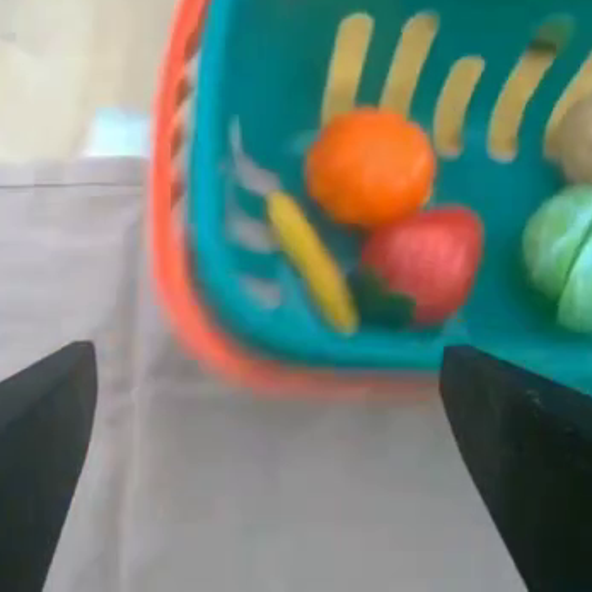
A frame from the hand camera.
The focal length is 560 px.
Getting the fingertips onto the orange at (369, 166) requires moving four centimetres right, two centimetres up and eleven centimetres forward.
